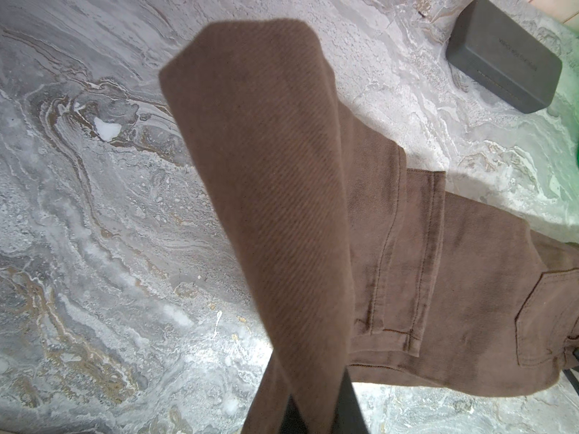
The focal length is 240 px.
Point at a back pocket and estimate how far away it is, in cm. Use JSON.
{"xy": [550, 311], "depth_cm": 30.8}
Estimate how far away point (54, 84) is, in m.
0.214
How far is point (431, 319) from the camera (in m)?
0.289
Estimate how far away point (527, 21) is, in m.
0.346
